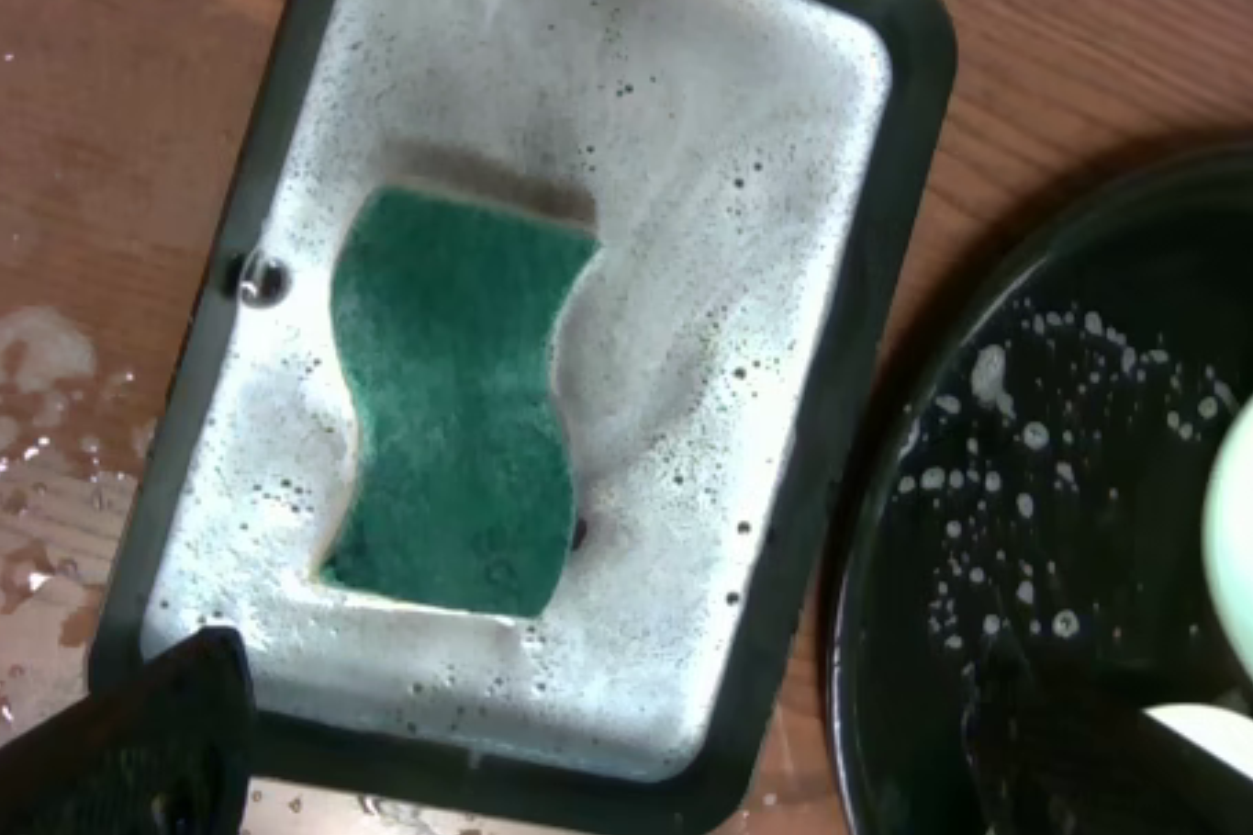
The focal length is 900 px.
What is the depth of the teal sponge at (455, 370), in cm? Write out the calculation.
Real span: about 11.4 cm
Endpoints: (437, 604), (469, 203)
Span in pixels = sqrt((469 - 437)^2 + (604 - 203)^2) = 402 px
Depth = focal length * real span / span in pixels = 900 * 11.4 / 402 = 25.5 cm
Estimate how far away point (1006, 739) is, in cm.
8.8
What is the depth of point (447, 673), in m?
0.270
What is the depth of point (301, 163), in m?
0.255
